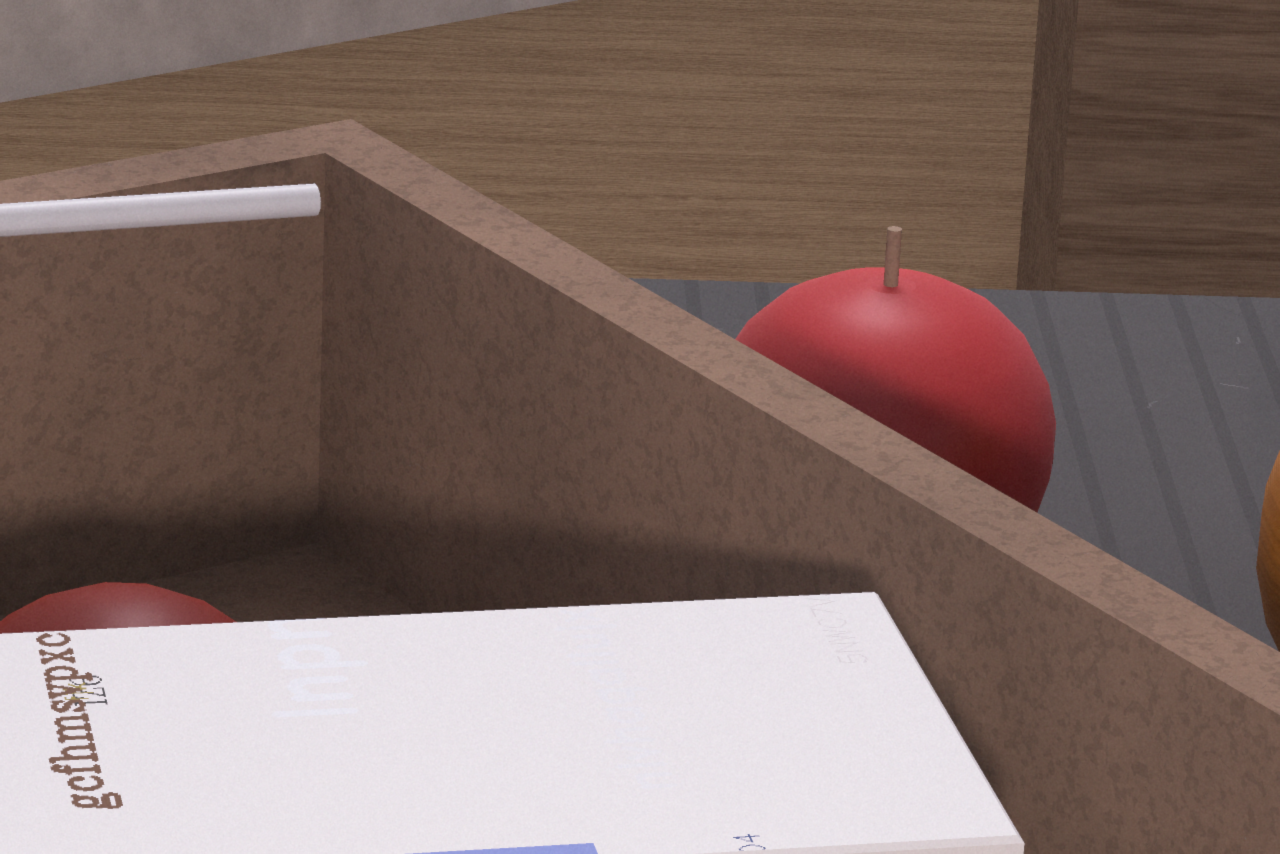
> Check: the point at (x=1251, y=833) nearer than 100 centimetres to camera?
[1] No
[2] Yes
2
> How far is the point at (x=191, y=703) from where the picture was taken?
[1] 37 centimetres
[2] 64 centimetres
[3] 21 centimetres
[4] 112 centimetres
2
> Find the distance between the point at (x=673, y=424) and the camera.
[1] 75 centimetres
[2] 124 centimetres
1
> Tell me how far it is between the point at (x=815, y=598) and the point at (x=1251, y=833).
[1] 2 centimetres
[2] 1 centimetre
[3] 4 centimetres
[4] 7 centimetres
4
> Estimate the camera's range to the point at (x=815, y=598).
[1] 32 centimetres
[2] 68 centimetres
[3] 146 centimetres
2
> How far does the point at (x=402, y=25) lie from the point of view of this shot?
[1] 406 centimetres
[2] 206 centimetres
1
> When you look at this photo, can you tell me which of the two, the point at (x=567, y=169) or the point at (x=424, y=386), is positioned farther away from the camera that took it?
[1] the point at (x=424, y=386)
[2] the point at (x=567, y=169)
2
